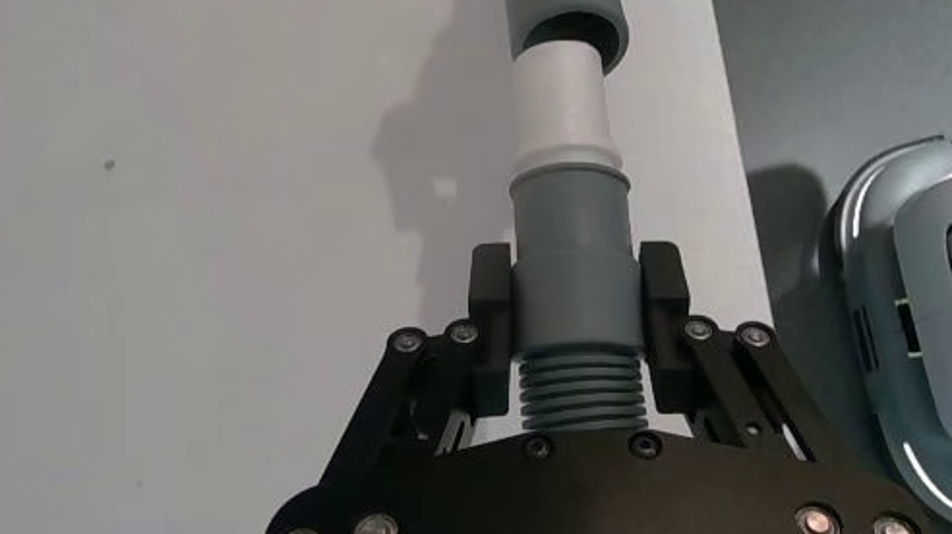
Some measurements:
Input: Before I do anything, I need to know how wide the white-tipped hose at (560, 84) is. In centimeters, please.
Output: 2.1 cm
